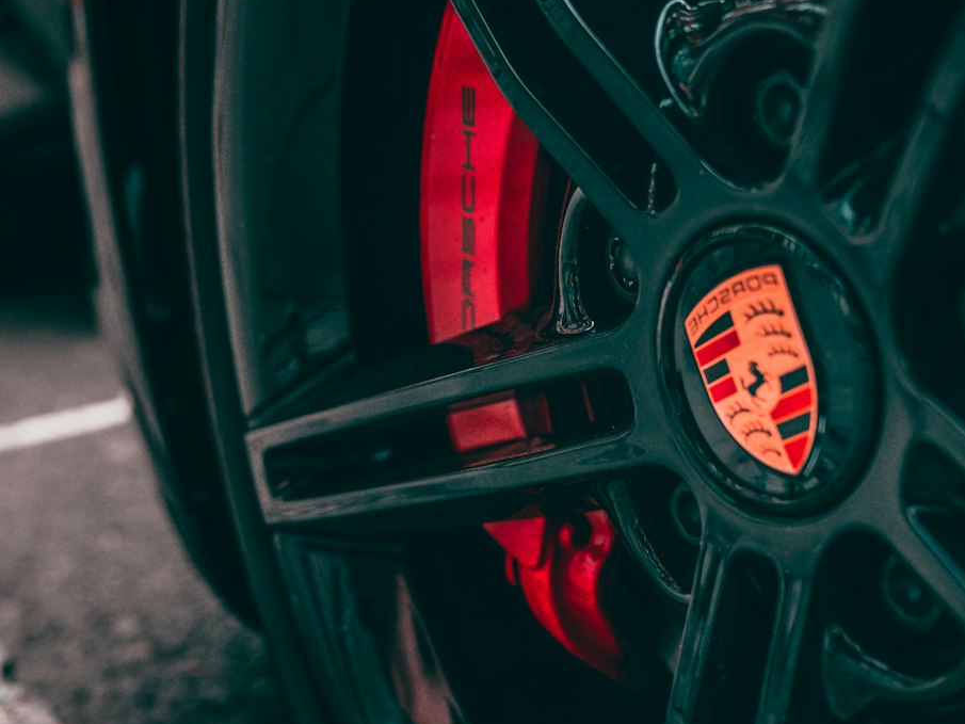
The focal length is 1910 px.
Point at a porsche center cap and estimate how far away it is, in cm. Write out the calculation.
Pixel: (772, 365)
Endpoints: (737, 227), (810, 499)
Apparent size = √((810 - 737)² + (499 - 227)²) = 282 px
Physical size ≈ 7.3 cm
Depth = focal length · physical size / apparent size = 1910 · 7.3 / 282 = 49.4 cm
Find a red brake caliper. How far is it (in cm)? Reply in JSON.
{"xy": [511, 215], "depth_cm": 59.7}
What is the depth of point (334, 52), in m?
0.624
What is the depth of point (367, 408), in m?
0.615
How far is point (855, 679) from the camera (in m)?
0.500
